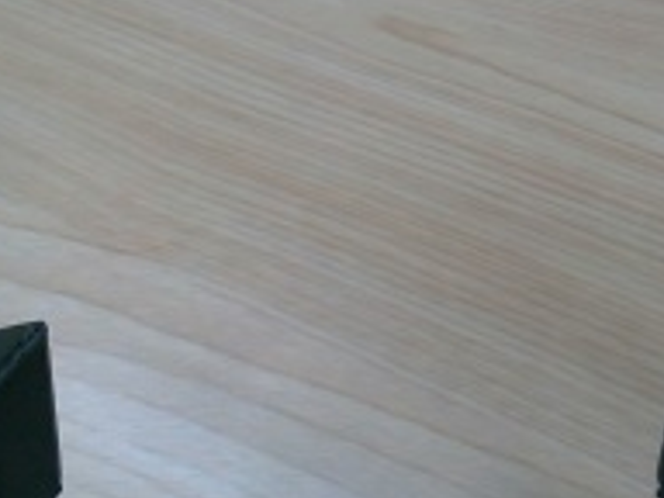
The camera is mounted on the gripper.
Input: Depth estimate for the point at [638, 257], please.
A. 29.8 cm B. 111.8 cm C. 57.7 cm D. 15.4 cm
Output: D
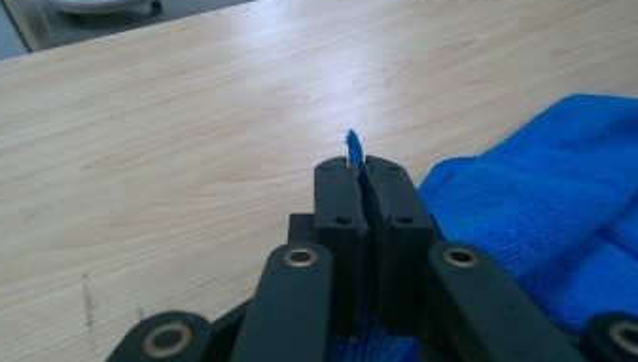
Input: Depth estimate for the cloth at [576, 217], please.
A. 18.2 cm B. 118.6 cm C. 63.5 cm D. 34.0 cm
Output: A
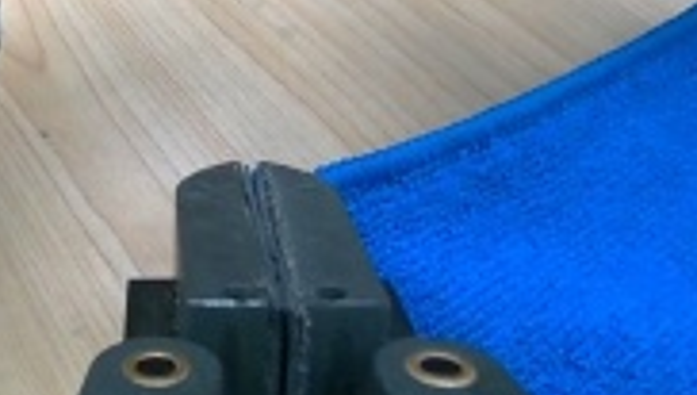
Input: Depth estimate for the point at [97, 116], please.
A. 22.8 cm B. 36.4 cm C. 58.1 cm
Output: A
